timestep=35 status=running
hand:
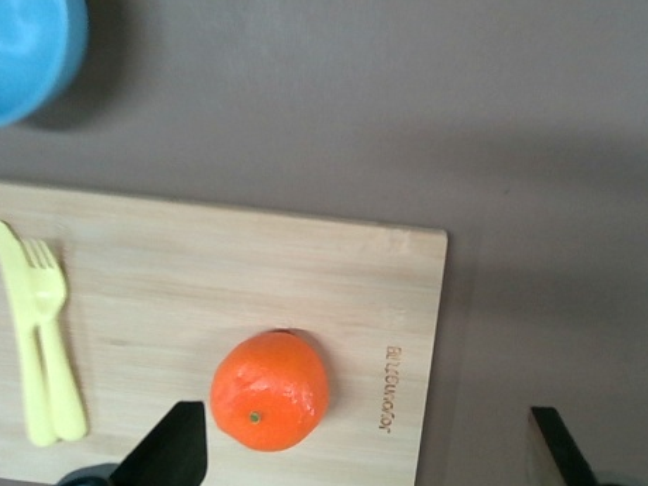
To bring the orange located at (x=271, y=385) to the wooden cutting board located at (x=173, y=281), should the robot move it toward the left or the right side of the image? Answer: left
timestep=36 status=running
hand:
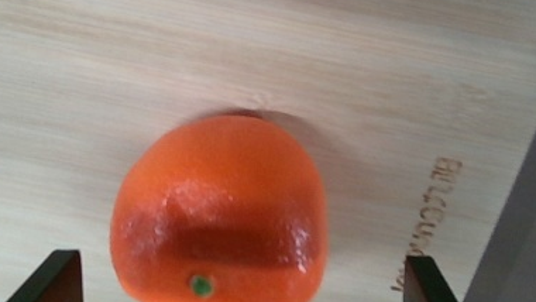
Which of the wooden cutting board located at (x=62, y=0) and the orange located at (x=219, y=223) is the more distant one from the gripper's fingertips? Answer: the wooden cutting board
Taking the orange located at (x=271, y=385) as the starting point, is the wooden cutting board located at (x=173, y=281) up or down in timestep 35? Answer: up
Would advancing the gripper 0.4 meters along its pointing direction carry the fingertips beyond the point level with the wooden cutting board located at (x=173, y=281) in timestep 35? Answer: yes
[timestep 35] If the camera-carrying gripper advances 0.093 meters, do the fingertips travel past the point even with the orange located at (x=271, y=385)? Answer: no
